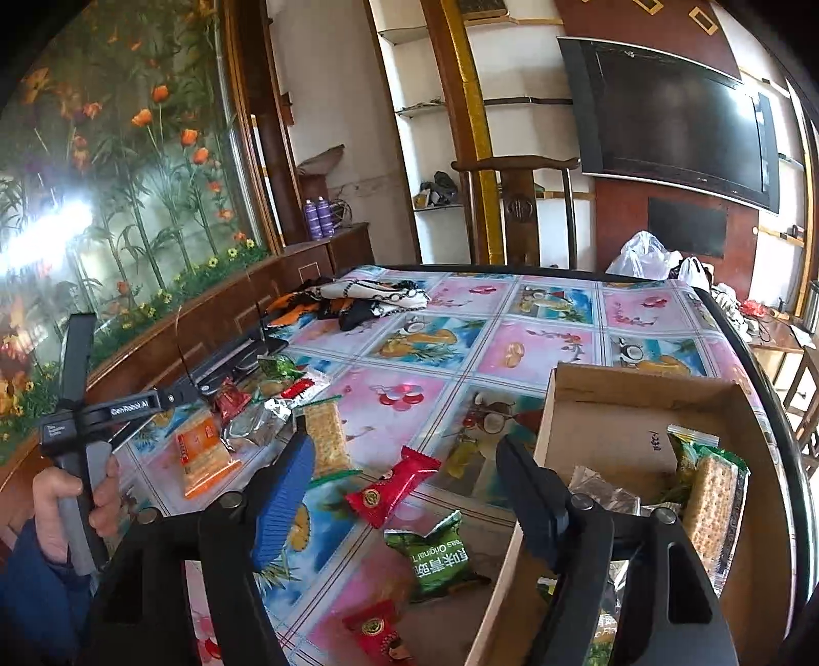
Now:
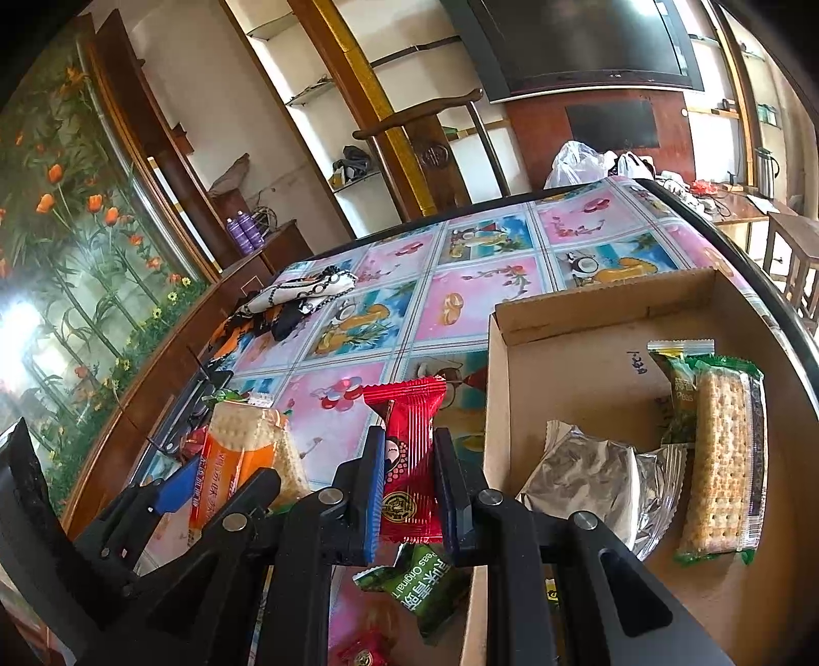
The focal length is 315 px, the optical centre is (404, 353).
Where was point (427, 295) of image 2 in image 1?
[494, 337]
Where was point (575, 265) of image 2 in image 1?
[624, 350]
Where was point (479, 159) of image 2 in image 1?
[557, 224]
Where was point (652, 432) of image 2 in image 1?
[654, 495]
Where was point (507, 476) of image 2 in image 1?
hidden
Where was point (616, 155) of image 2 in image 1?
[681, 256]
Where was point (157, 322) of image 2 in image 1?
[210, 270]
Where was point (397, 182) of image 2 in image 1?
[478, 222]
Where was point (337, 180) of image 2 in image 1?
[420, 200]
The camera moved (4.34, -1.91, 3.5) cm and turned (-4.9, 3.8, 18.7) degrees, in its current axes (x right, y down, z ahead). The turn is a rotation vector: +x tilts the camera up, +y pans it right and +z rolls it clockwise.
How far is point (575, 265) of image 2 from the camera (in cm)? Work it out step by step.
In image 1: (624, 350)
Lens distortion: too large to triangulate
Depth by eye: about 29.2 cm
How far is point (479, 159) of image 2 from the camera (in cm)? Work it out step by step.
In image 1: (557, 224)
Lens distortion: too large to triangulate
Depth by eye: about 127.4 cm
